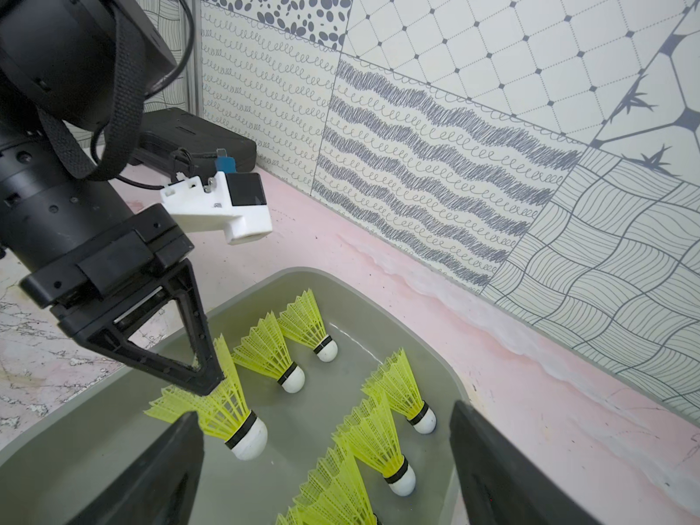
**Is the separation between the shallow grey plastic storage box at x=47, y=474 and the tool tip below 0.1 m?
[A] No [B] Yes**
A

